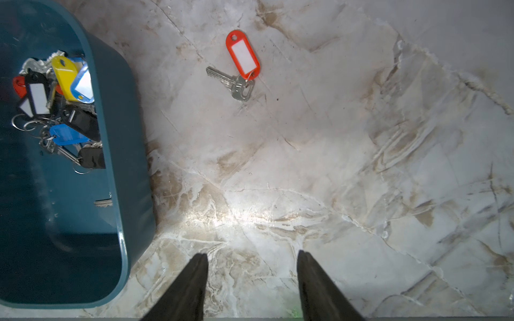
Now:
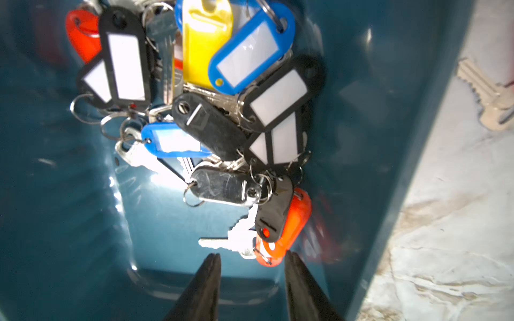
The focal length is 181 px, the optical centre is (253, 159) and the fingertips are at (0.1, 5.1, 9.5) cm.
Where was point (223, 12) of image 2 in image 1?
[70, 65]
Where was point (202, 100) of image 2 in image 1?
[75, 108]
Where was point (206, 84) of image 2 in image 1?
[74, 99]
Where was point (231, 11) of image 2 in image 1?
[73, 64]
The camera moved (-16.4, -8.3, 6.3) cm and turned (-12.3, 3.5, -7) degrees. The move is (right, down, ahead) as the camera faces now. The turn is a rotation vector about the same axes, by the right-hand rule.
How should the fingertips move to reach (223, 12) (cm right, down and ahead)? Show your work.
Same point in image 1: (70, 65)
Lens distortion: small
Without the rotation = (70, 65) rotated by (12.3, -3.5, 7) degrees = (29, -32)
Shift in x = 29 - 223 = -194 px
Pixels from centre = 29 - 253 = -224 px
Depth = (focal length × move right - pixels from centre × move ahead) / shift = (181 × (-16.4) - (-224) × 6.3) / (-194) = (-2968.4 - (-1411.2)) / (-194) = -1557.2 / (-194) = 8.0 cm
Right of the camera ≈ -1.3 cm
Down from the camera ≈ -6.1 cm
Offset = (right, down, depth) - fingertips = (-1.3, -6.1, 8.0) - (0.1, 5.1, 9.5) = (-1.4, -11.2, -1.5) cm
Would the fingertips close on that exact spot? no
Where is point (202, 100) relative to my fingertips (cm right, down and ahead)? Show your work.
Same point in image 1: (75, 108)
Lens distortion: small
Without the rotation = (75, 108) rotated by (12.3, -3.5, 7) degrees = (42, 30)
Shift in x = 42 - 202 = -160 px
Pixels from centre = 42 - 253 = -211 px
Depth = (focal length × move right - pixels from centre × move ahead) / shift = (181 × (-16.4) - (-211) × 6.3) / (-160) = (-2968.4 - (-1329.3)) / (-160) = -1639.1 / (-160) = 10.2 cm
Right of the camera ≈ -2.9 cm
Down from the camera ≈ -3.1 cm
Offset = (right, down, depth) - fingertips = (-2.9, -3.1, 10.2) - (0.1, 5.1, 9.5) = (-3.0, -8.2, 0.7) cm
Would the fingertips close on that exact spot? no
